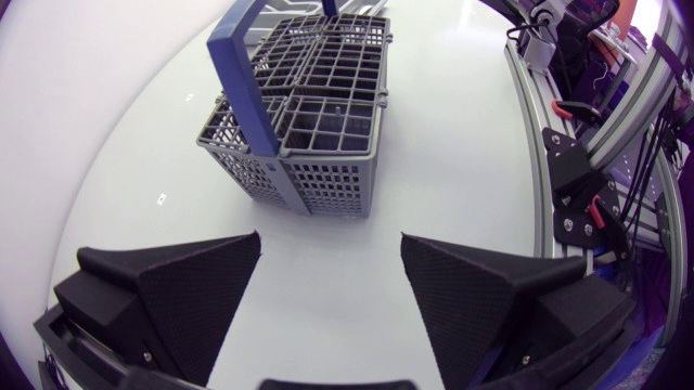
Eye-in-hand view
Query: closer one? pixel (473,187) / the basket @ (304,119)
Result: It's the basket @ (304,119).
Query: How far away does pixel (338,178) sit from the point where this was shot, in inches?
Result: 7.1 in, roughly.
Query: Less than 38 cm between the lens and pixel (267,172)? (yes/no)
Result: yes
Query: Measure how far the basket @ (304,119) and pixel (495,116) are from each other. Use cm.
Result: Looks like 29.9 cm.
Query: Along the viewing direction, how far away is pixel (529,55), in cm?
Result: Around 29.9 cm.
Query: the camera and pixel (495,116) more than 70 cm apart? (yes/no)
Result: no
